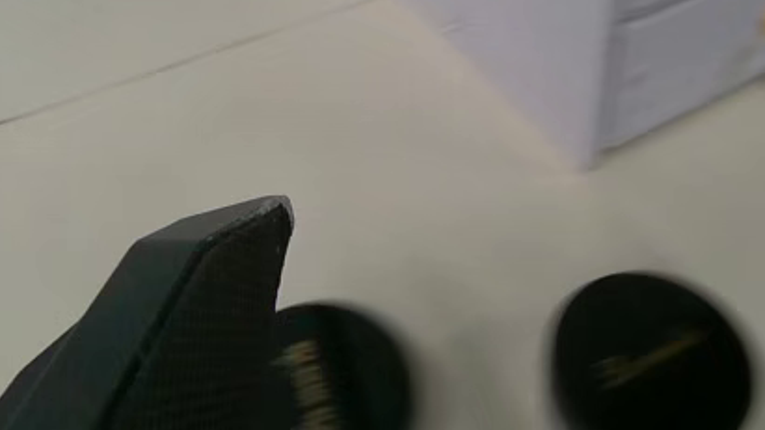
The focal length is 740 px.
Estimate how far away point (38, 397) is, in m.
0.058
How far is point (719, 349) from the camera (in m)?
0.183
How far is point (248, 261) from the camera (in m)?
0.084
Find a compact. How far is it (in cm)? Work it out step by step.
Pixel: (652, 384)
Opposite edges: (555, 330), (742, 423)
Span in the image = √((742 - 555)² + (423 - 330)²) = 209 px
True span ≈ 5.0 cm
Distance = focal length · true span / span in the image = 740 · 5.0 / 209 = 17.7 cm
